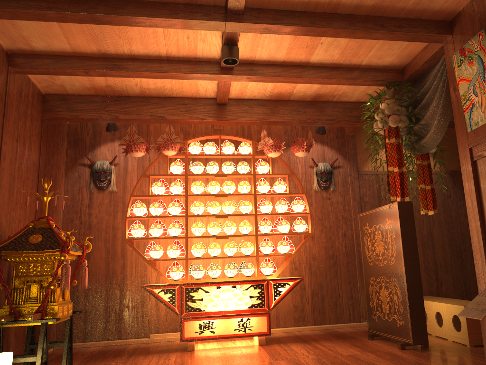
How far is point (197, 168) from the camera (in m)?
4.492
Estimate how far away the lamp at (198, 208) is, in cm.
445.7
